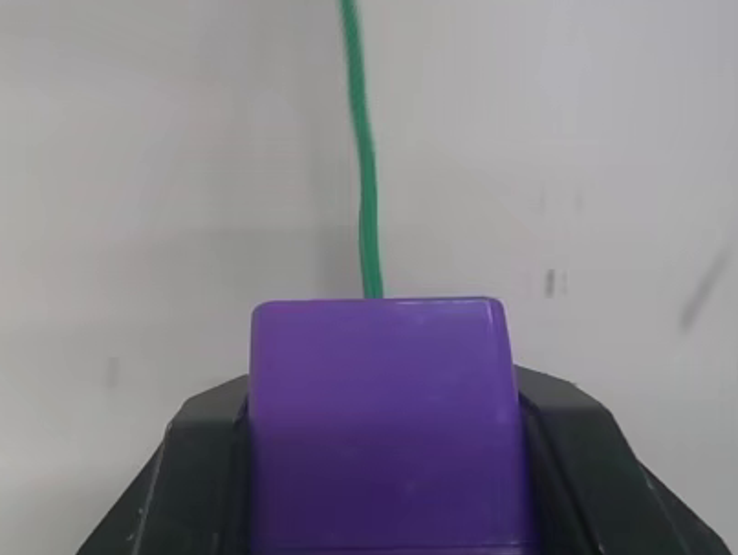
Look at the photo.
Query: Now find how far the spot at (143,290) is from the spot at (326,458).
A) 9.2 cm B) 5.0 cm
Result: B) 5.0 cm
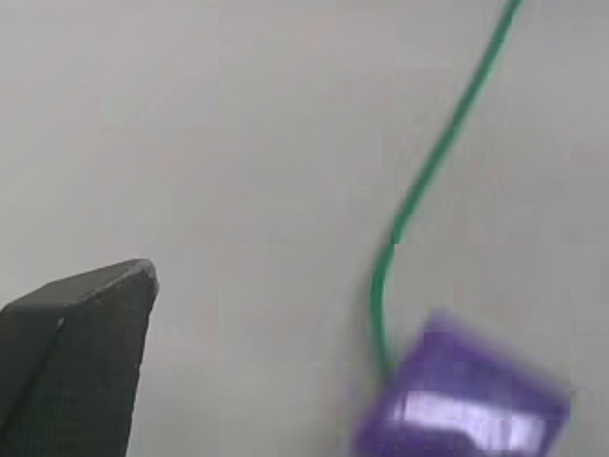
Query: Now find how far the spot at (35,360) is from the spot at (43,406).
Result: 0.4 cm.
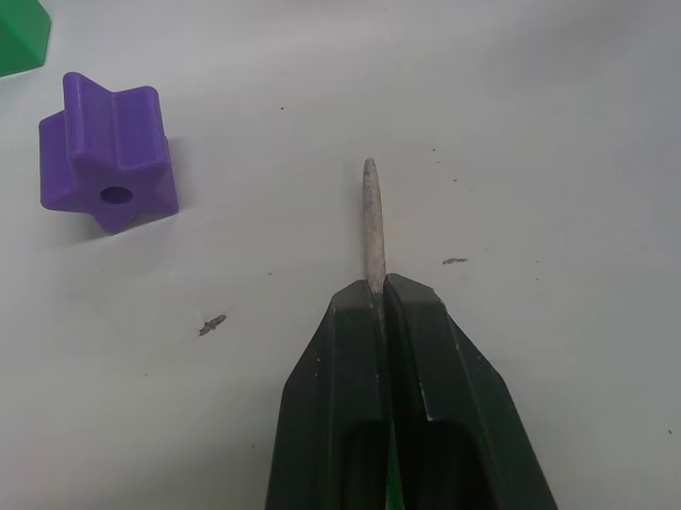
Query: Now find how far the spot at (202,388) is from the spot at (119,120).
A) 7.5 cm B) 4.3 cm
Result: A) 7.5 cm
